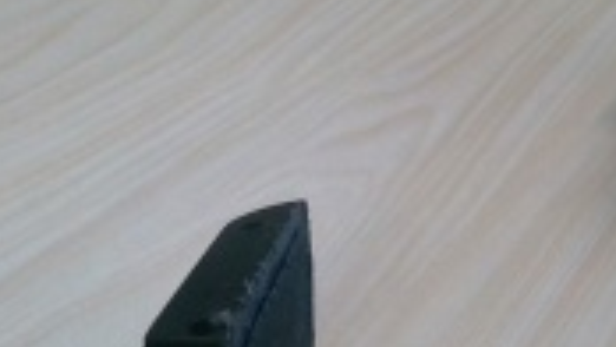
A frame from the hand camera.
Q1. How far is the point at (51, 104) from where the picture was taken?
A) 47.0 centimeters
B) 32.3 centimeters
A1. B

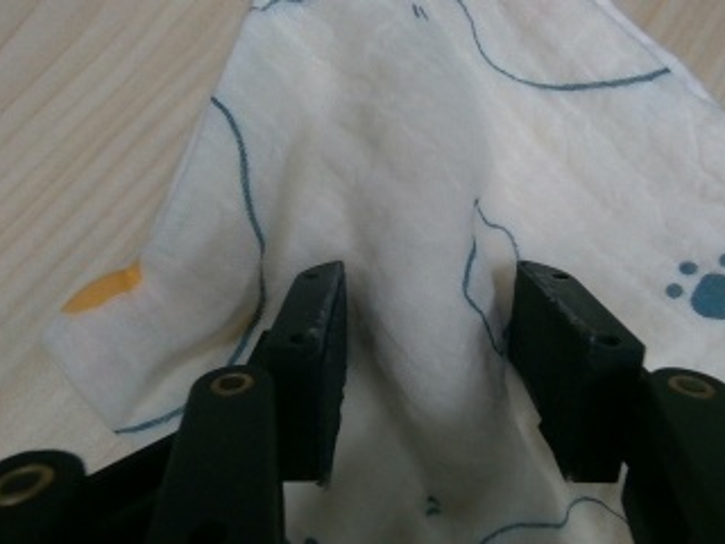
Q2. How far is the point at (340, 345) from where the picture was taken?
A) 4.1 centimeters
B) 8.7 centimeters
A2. B

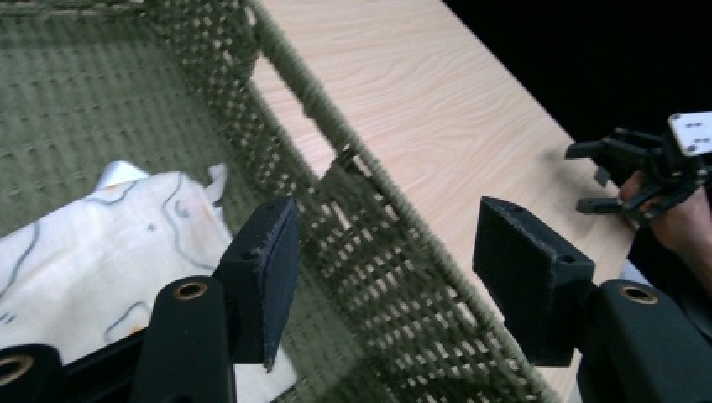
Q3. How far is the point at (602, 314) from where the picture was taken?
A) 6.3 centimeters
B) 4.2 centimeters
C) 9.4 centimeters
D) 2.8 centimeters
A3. A

